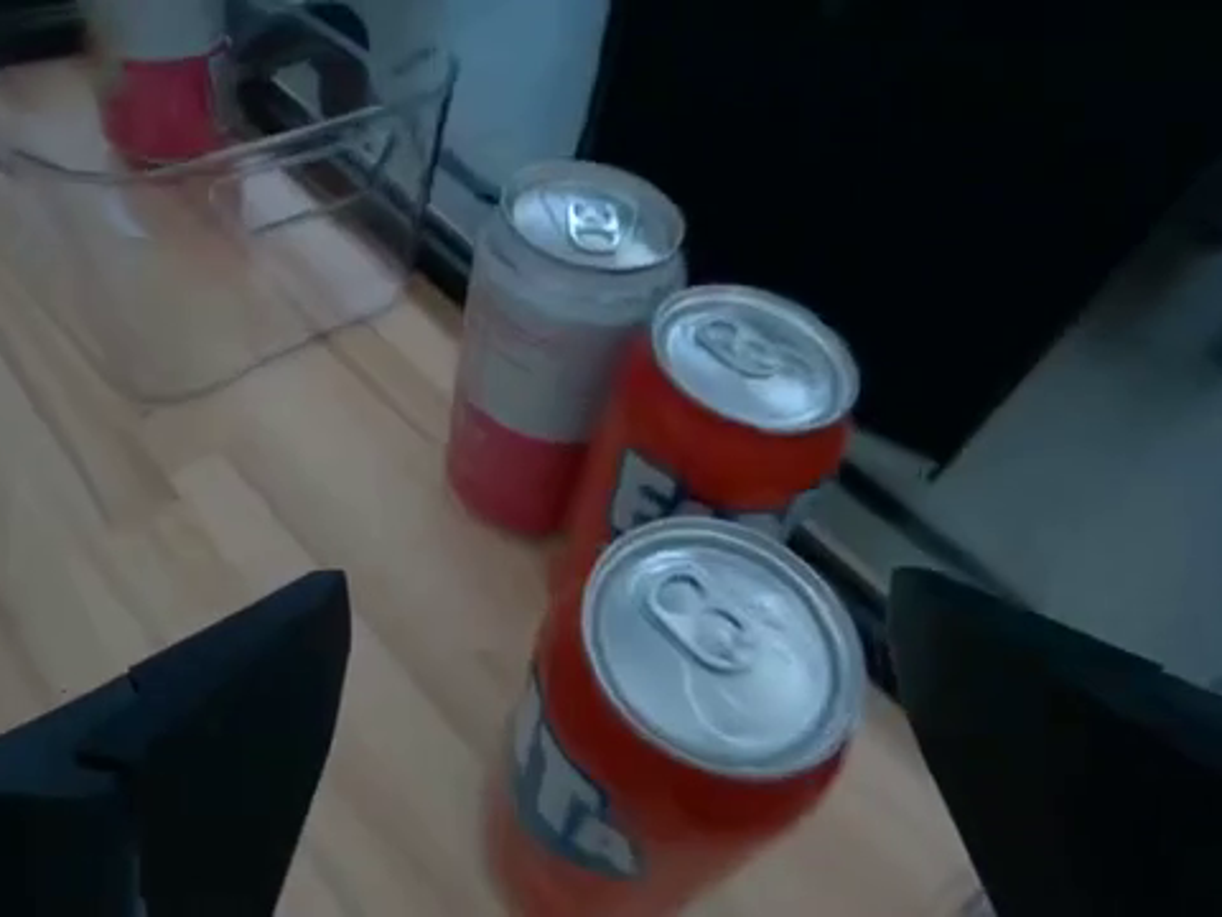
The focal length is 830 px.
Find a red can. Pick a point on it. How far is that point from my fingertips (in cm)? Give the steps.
Where the fingertips would meet: pixel (601, 603), depth: about 10.9 cm
Red can: pixel (726, 429), depth: about 19.5 cm
Ahead = object depth - fingertip depth = 19.5 - 10.9 = 8.6 cm
Right of the fingertips: about 3.8 cm
Down from the fingertips: about -2.6 cm
Total distance = sqrt(ahead^2 + right^2 + down^2) = sqrt(8.6^2 + 3.8^2 + (-2.6)^2) = 9.8 cm
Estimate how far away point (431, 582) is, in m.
0.293
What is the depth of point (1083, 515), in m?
1.573
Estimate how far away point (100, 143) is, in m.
0.435
